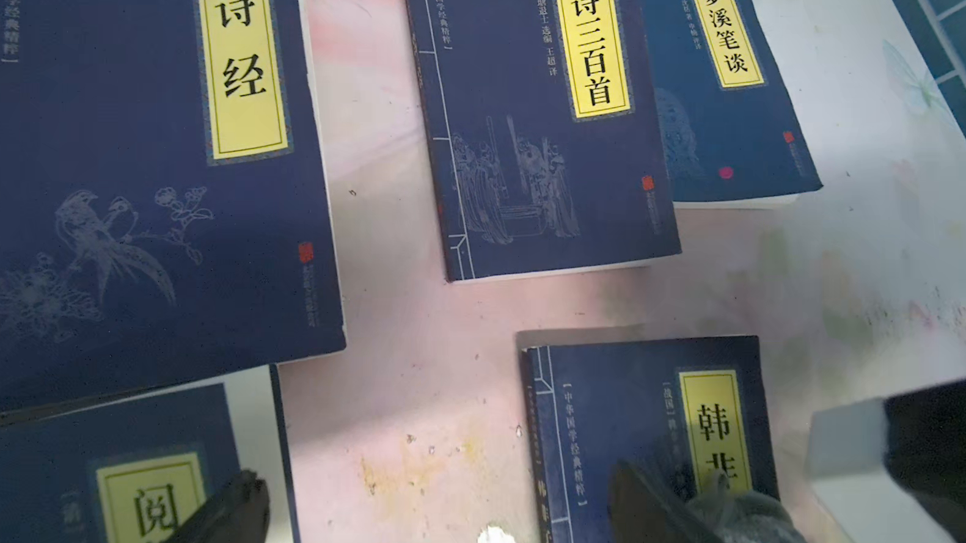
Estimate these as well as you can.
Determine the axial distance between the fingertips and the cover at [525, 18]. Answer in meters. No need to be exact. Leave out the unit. 0.20
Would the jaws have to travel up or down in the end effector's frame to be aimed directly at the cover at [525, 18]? up
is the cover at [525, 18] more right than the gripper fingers Yes
